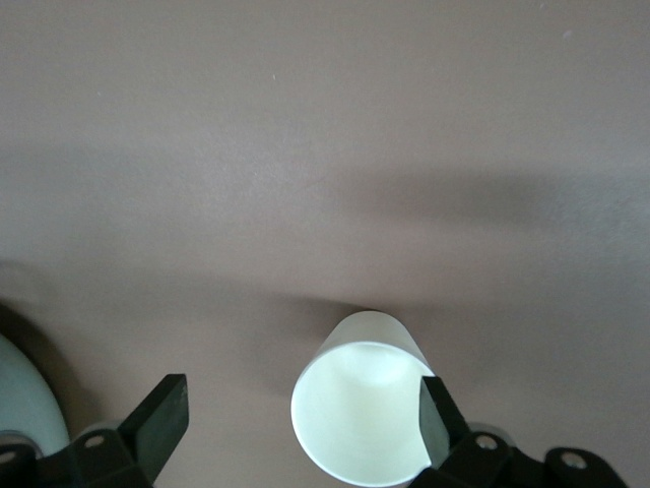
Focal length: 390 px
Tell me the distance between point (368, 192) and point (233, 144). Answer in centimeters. About 9.5 centimeters
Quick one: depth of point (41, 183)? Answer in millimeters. About 282 millimeters
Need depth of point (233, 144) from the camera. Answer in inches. About 10.3 inches
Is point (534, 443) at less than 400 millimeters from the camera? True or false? True
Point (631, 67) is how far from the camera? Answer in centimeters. About 22.8 centimeters
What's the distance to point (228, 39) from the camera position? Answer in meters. About 0.252 meters
